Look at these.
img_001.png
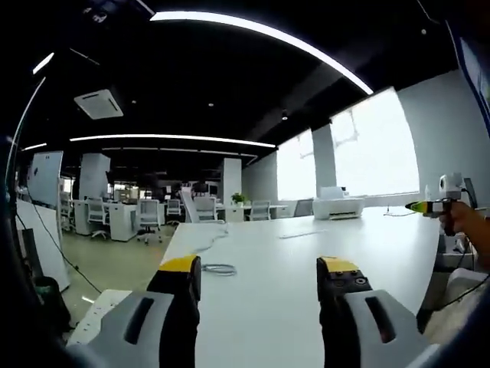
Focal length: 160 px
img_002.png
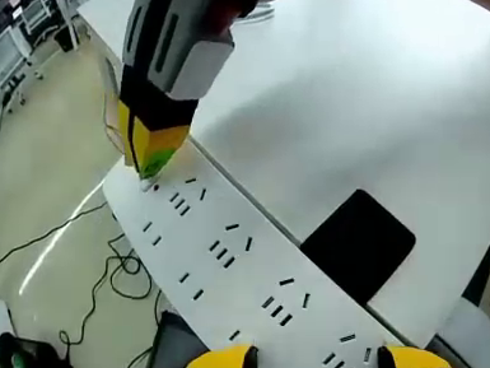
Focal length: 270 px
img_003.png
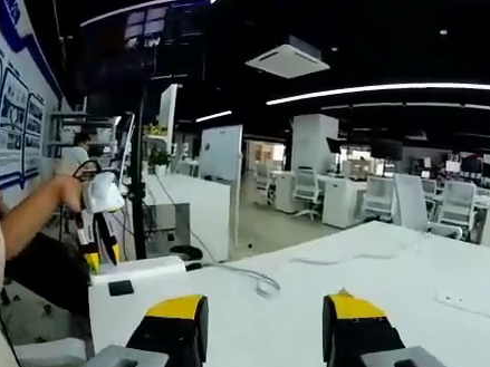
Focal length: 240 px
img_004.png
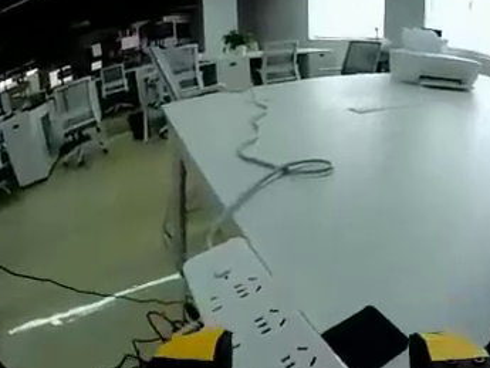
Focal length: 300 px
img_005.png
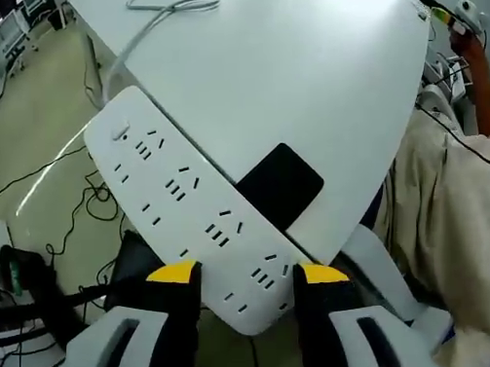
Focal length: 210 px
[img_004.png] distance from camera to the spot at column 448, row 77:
109.8 centimeters.
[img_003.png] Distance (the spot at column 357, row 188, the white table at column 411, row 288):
352.6 centimeters.
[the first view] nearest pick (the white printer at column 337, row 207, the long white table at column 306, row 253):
The long white table.
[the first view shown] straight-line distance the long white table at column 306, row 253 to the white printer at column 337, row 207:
88.6 centimeters.
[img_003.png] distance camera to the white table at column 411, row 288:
40.5 centimeters.
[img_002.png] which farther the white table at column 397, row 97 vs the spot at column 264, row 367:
The white table at column 397, row 97.
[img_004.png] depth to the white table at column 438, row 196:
34.7 centimeters.
